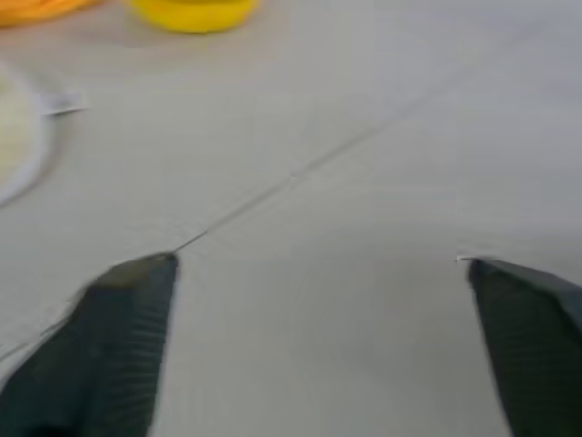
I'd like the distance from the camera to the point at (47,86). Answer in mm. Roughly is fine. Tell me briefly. Its depth is about 306 mm.
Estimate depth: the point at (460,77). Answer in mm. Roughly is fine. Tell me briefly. Maybe 315 mm.
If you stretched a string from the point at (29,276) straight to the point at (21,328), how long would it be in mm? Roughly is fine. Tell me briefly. Approximately 25 mm.
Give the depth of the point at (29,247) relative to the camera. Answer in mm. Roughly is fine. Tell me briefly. Approximately 216 mm.
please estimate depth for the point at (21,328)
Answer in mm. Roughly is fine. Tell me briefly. Depth: 188 mm.
